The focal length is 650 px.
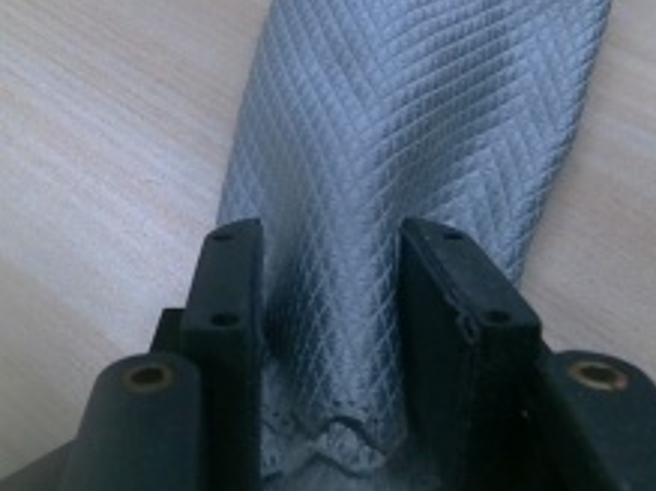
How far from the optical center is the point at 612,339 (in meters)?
0.119

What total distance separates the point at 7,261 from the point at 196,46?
61mm

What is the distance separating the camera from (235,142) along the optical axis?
12.4cm

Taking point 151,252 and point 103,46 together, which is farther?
point 103,46

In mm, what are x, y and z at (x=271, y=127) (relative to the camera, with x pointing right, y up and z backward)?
(-10, 20, -108)

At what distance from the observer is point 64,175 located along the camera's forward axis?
0.125 meters

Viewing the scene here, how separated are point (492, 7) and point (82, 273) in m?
0.091

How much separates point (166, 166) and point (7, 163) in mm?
32

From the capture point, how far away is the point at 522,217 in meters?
0.110

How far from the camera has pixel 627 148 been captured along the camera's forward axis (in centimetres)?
13.9

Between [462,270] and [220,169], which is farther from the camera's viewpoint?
[220,169]

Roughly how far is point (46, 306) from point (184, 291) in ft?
0.081

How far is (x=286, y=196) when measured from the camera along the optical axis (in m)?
0.101

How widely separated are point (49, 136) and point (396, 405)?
8.8cm

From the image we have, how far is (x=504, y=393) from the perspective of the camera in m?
0.074

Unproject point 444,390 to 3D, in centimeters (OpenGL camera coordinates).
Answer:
(1.4, -1.7, -8.0)

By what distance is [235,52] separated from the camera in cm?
14.1

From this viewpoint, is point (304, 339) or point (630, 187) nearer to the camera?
point (304, 339)

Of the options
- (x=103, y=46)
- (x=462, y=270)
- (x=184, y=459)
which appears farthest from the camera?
(x=103, y=46)

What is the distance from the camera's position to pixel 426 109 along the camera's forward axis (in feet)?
0.340

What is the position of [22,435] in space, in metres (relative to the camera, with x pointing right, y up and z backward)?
(-0.050, -0.031, -0.103)

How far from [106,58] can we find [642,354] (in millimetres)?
121

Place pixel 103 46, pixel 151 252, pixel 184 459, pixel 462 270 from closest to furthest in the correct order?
pixel 184 459
pixel 462 270
pixel 151 252
pixel 103 46
